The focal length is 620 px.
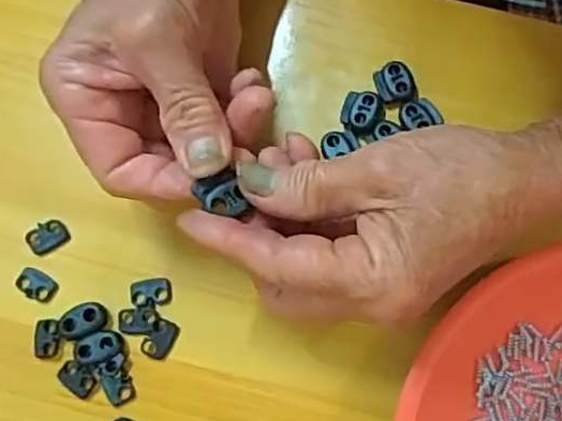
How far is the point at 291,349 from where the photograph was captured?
0.950 feet

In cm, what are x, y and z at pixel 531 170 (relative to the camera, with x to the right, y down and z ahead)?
(9.3, -1.5, 22.0)

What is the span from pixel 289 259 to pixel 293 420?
0.092 metres

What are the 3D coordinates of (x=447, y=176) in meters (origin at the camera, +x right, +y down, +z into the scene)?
(0.060, -0.012, 0.219)

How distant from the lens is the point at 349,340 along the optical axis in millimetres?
284

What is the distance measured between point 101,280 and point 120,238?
2.2cm

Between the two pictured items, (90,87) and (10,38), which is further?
(10,38)

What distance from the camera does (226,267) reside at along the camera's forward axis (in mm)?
309

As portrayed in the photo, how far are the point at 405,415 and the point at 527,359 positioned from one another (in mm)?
65

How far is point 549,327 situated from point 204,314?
0.533ft

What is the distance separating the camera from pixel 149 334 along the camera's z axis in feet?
0.997

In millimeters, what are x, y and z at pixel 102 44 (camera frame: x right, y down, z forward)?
(-65, -62, 272)

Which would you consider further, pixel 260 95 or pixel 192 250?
pixel 192 250

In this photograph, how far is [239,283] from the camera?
30.6 cm

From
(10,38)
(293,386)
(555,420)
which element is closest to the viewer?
(555,420)

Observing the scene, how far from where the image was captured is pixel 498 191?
215 mm

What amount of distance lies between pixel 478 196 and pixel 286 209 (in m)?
0.075

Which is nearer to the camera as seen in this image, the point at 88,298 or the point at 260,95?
the point at 260,95

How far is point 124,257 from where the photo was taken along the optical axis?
32.0cm

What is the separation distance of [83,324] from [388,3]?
0.226 meters

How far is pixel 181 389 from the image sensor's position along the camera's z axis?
0.970ft

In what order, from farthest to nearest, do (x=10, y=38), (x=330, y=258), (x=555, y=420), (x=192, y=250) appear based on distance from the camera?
(x=10, y=38)
(x=192, y=250)
(x=555, y=420)
(x=330, y=258)

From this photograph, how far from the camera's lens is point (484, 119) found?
320mm
